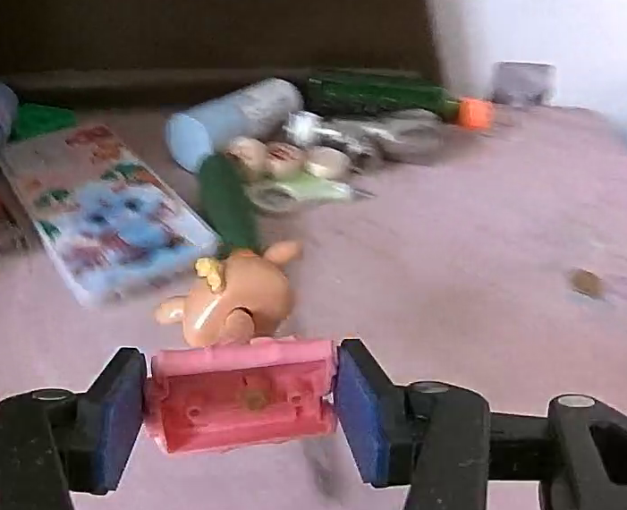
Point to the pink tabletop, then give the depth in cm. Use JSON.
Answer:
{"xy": [470, 247], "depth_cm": 35.1}

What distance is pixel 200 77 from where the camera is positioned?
42.4cm

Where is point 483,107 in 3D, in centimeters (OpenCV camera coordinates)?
(11.6, -9.7, 43.6)

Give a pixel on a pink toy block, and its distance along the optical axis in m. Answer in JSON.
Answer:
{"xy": [241, 395], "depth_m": 0.134}

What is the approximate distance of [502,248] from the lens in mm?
355

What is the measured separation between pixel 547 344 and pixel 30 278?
0.787 ft

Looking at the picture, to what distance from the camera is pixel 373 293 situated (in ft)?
1.030

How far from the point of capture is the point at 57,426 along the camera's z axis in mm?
95

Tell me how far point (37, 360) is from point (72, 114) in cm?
20.2

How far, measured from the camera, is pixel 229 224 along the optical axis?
320 millimetres

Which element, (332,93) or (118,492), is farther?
(332,93)

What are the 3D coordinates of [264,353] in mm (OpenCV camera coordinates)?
(-10, 20, 135)

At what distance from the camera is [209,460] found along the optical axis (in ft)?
0.750

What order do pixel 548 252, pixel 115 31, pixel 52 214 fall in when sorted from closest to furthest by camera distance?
pixel 52 214
pixel 548 252
pixel 115 31

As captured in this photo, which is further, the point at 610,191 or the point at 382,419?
the point at 610,191

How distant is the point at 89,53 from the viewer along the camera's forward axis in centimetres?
40.1

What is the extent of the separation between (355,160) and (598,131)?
0.782 feet

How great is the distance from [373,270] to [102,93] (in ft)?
0.715

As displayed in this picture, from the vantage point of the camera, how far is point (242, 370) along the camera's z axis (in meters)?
0.134
